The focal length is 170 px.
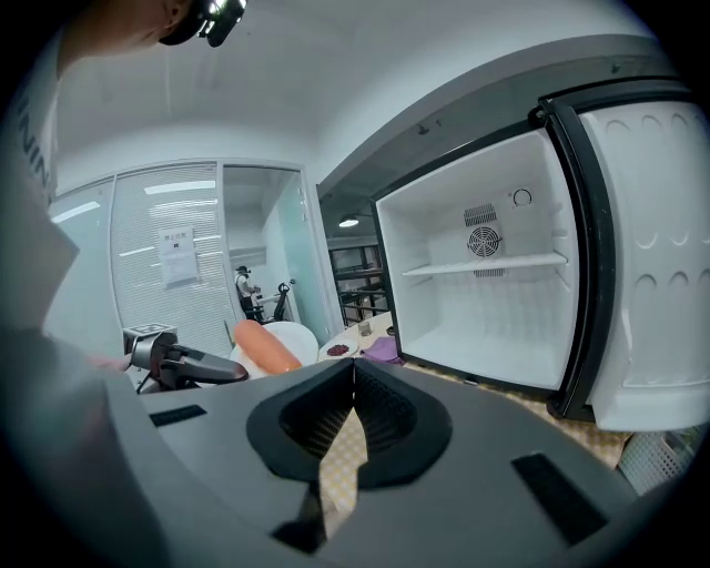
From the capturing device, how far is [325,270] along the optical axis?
1.71 meters

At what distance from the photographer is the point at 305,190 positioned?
5.169 feet

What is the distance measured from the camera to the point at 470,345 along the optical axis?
1.125 feet

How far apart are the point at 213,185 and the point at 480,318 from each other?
190.5 centimetres

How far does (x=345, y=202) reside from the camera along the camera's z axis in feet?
11.06

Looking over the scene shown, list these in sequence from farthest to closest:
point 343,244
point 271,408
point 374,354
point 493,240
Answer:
point 343,244 → point 374,354 → point 493,240 → point 271,408

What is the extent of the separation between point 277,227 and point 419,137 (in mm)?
2376

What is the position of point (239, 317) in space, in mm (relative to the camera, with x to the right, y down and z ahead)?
(-957, 291, 1199)

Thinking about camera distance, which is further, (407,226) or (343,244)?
(343,244)

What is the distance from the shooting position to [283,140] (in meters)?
1.38

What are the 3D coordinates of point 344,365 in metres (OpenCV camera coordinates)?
(-0.007, 0.050, 0.094)

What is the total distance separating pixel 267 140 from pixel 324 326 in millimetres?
2080

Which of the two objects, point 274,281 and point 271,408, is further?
point 274,281

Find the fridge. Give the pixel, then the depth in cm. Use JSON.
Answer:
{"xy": [488, 300], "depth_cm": 36.1}

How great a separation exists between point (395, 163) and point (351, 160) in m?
1.51

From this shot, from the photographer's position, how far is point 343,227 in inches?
146.83

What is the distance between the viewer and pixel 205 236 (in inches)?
40.98

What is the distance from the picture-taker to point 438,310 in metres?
0.47
